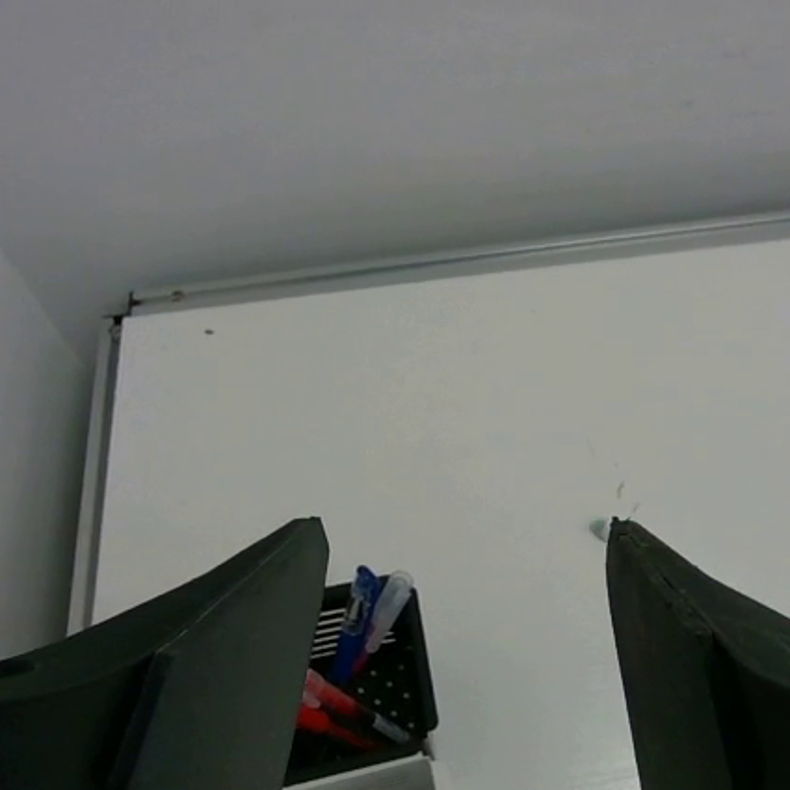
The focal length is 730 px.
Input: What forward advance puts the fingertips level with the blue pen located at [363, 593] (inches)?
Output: ~3.4 in
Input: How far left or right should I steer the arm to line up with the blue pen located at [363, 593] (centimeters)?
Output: 5.3 cm left
